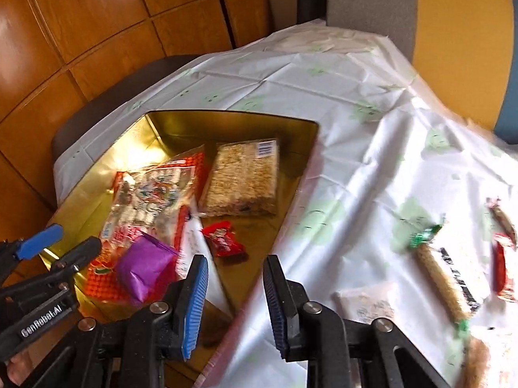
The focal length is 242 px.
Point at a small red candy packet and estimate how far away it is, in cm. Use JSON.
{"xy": [223, 239], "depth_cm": 21.4}
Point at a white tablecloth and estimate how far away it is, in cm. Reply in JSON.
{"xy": [318, 88], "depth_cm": 37.6}
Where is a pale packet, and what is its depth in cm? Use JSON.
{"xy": [366, 301], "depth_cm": 15.5}
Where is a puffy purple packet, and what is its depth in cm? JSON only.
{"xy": [146, 270], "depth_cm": 19.6}
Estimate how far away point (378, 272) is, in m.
0.177
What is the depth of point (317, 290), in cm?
18.7
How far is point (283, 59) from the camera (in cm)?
46.8
